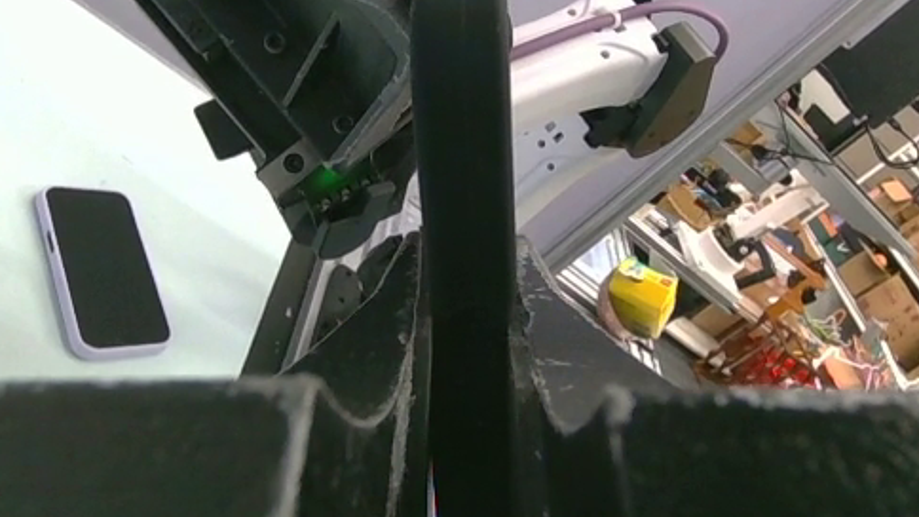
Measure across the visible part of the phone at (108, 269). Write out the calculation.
Physical span ≈ 7.3 cm
Opposite edges: (54, 282), (147, 260)
Span in the image = √((147 - 54)² + (282 - 260)²) = 96 px
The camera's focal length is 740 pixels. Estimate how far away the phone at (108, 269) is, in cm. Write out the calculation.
Distance = focal length × physical span / span in the image = 740 × 7.3 / 96 = 56.3 cm
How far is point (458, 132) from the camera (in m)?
0.094
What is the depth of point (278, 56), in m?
0.212
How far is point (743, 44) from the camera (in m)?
0.905
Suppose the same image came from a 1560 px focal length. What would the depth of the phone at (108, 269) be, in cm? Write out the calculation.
Distance = focal length × physical span / span in the image = 1560 × 7.3 / 96 = 118.6 cm
